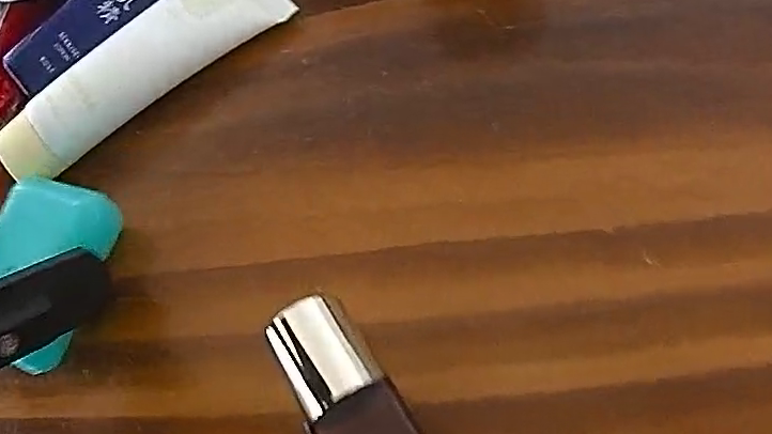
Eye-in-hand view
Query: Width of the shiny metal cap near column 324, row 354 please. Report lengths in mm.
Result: 16
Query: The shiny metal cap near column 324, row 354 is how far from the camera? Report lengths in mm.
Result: 129
